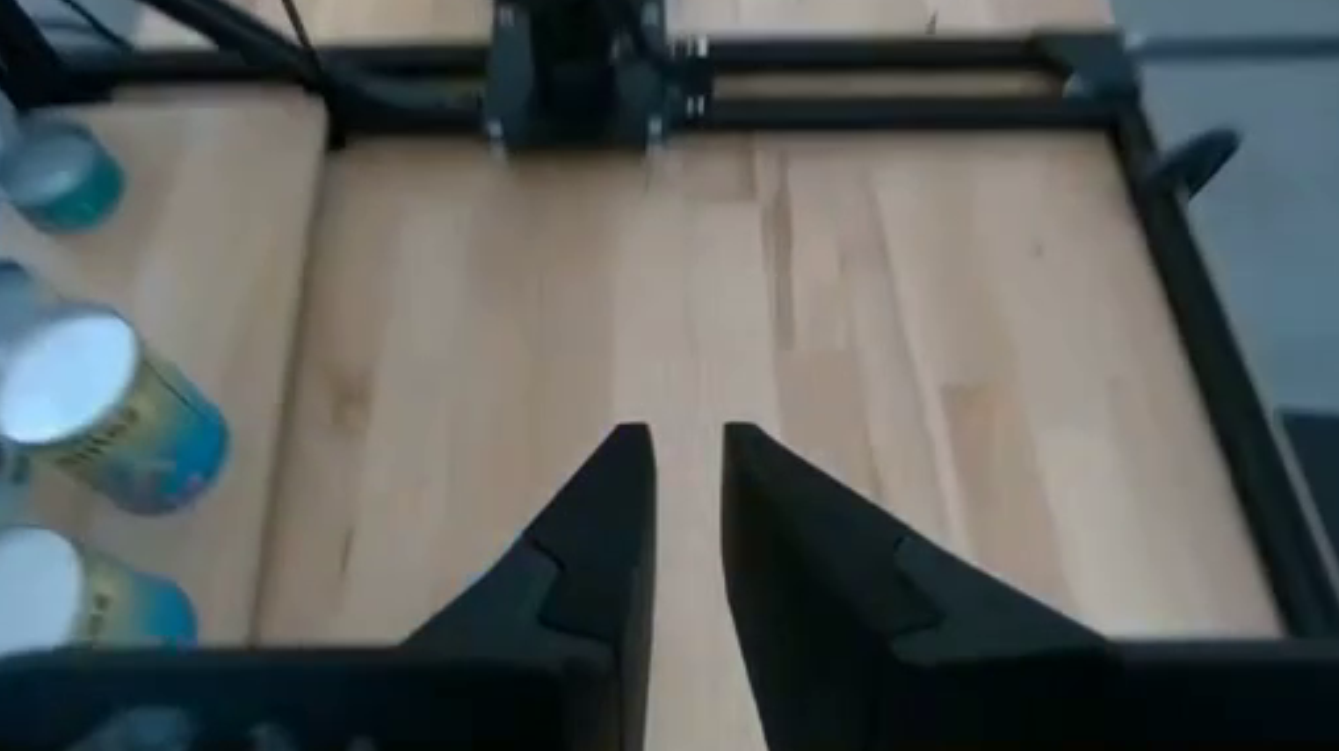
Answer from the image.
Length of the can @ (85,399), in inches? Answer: 4.3 inches
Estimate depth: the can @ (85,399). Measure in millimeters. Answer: 356 millimeters
